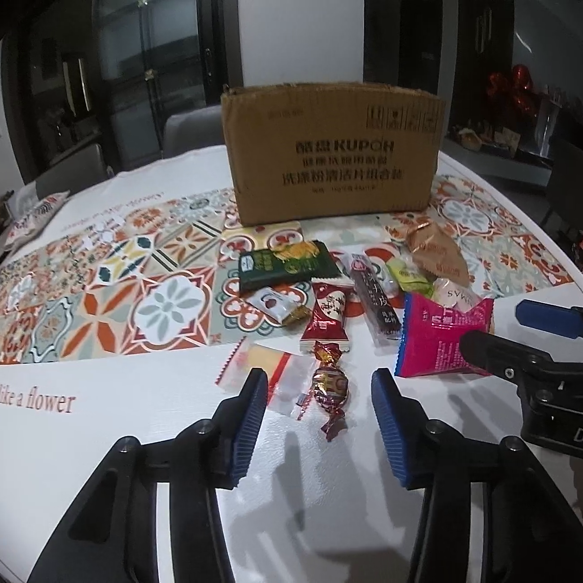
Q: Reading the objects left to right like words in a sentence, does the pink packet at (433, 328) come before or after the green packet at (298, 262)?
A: after
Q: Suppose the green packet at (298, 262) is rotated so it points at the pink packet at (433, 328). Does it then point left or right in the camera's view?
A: right
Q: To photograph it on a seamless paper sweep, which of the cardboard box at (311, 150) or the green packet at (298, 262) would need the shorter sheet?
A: the green packet
